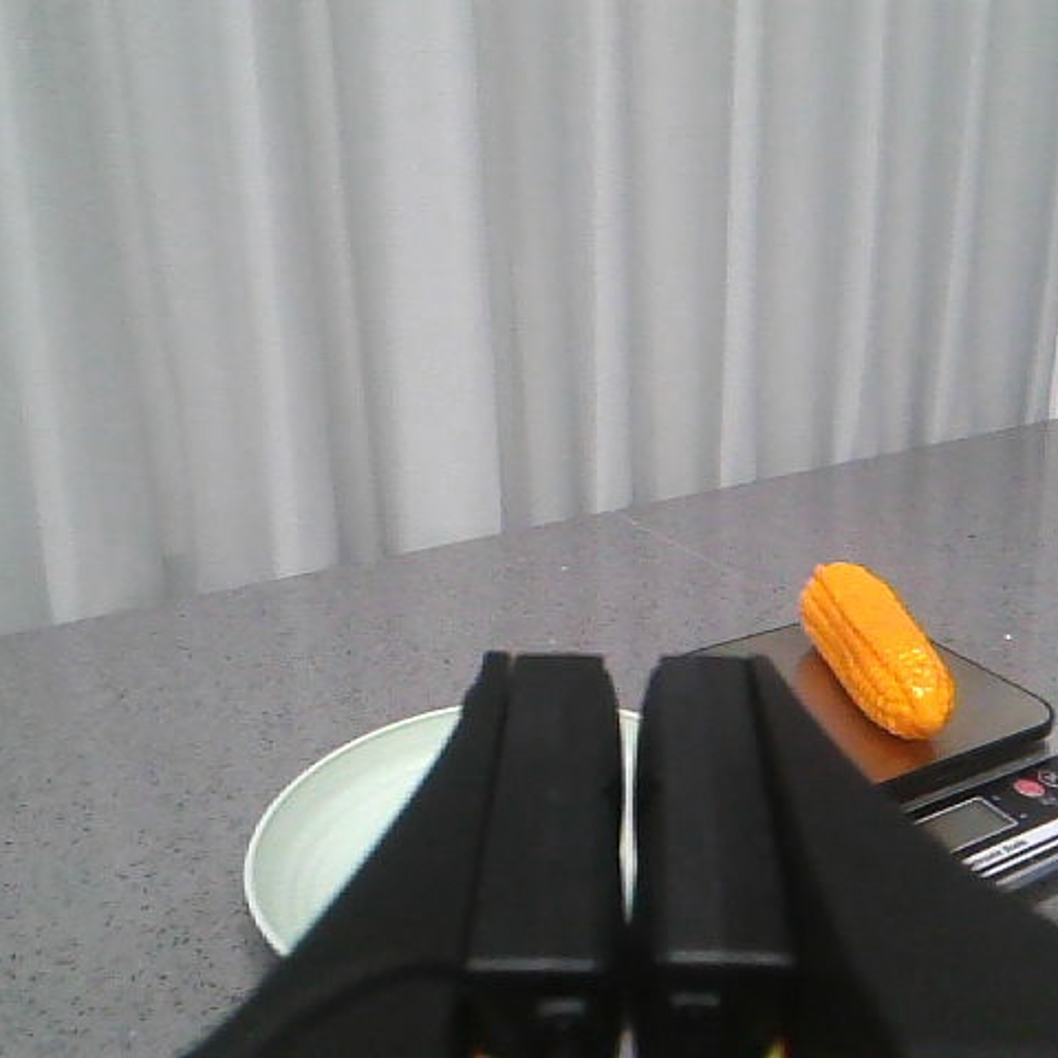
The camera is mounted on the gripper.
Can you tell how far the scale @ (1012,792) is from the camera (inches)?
18 inches.

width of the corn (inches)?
2 inches.

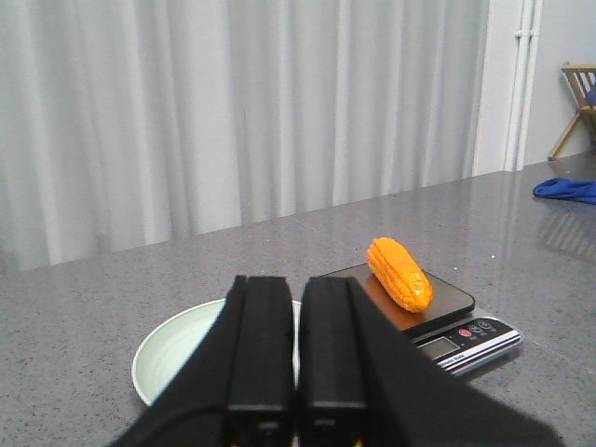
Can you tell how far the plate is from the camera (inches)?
19 inches.

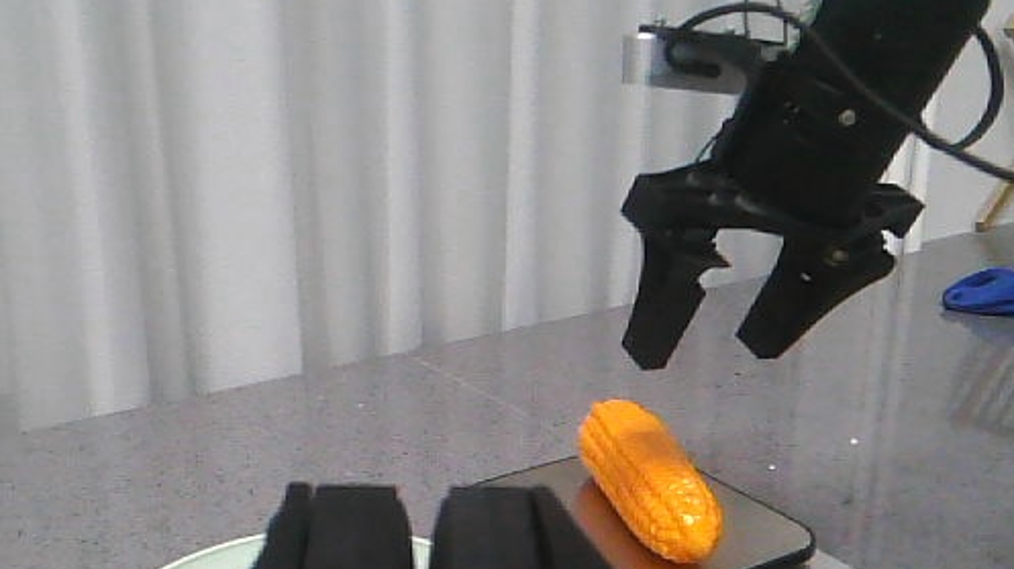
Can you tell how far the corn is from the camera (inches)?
19 inches.

